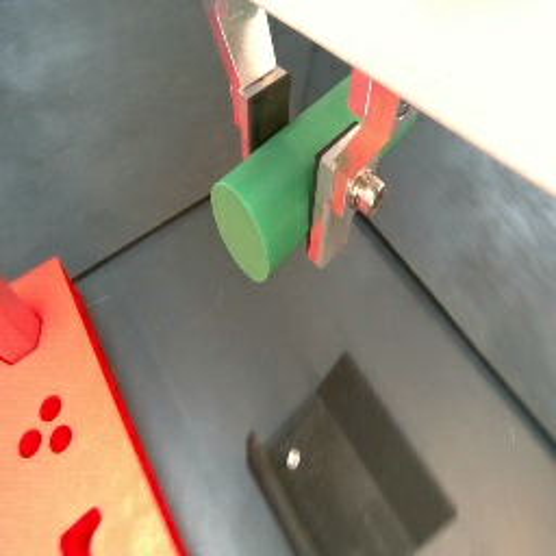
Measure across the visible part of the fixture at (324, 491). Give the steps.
True span ≈ 11.2 cm
Edge pixels: (280, 522), (405, 435)
Span in the image = √((405 - 280)² + (522 - 435)²) = 152 px
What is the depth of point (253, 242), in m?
0.130
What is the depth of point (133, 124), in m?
0.342
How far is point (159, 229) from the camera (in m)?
0.375
